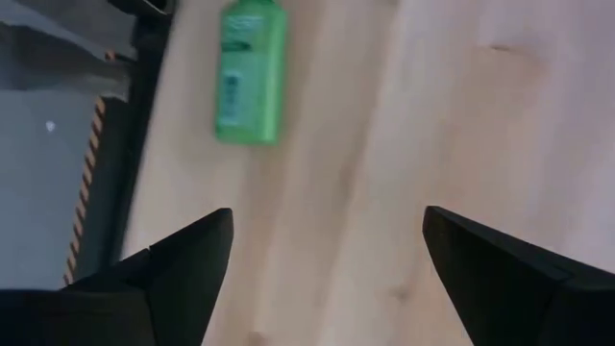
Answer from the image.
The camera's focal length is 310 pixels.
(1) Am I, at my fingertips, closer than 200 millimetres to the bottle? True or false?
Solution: true
